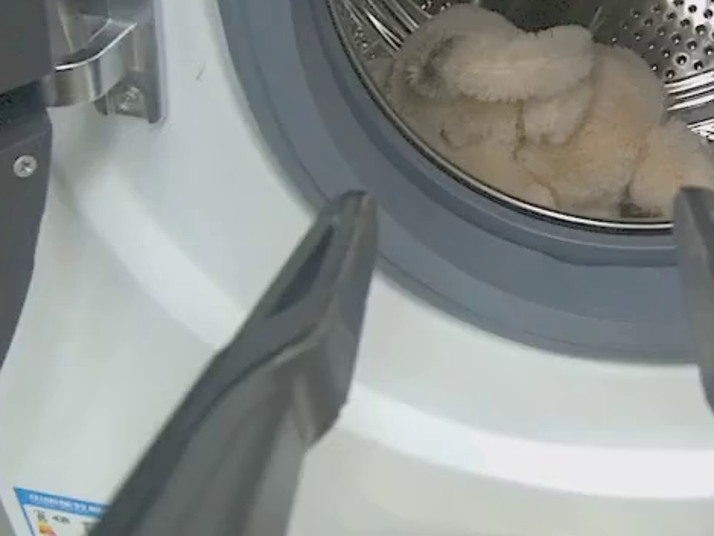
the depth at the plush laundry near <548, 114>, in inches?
17.6 inches.

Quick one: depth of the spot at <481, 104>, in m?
0.445 metres.

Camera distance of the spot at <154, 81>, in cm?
29.7 centimetres.

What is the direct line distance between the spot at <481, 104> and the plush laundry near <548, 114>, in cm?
4.3 centimetres.

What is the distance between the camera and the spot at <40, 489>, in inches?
19.2 inches.

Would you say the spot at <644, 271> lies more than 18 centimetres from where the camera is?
Yes.

